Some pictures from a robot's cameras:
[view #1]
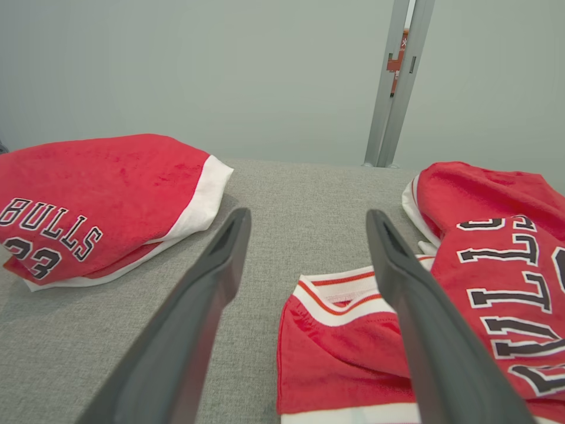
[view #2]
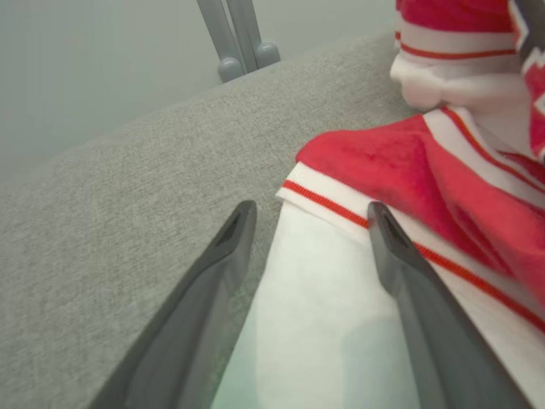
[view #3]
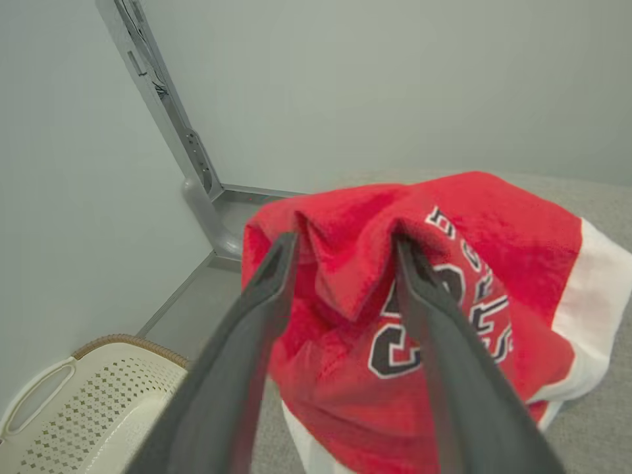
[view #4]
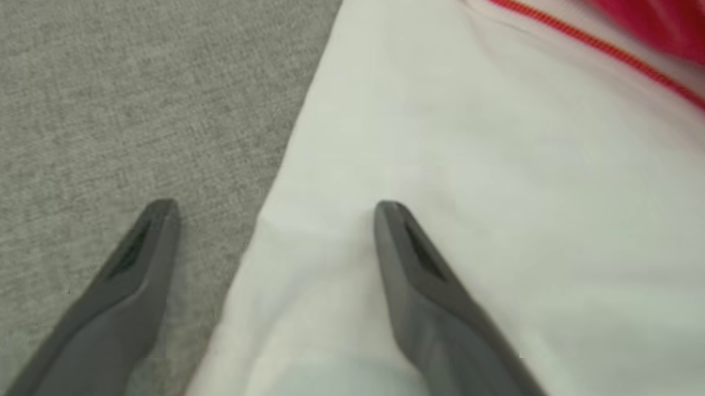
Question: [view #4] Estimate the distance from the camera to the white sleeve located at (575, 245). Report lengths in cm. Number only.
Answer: 9.6

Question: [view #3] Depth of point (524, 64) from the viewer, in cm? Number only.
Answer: 42.8

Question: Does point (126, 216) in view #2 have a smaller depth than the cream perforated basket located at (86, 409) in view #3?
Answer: yes

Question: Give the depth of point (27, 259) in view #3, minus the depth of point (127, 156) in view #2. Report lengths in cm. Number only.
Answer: 23.8

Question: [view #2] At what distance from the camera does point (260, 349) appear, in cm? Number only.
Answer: 8.4

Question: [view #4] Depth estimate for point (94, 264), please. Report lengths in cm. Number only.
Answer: 8.7

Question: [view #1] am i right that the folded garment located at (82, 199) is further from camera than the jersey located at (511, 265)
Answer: yes

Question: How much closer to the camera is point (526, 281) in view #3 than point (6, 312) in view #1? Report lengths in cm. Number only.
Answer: 6.2

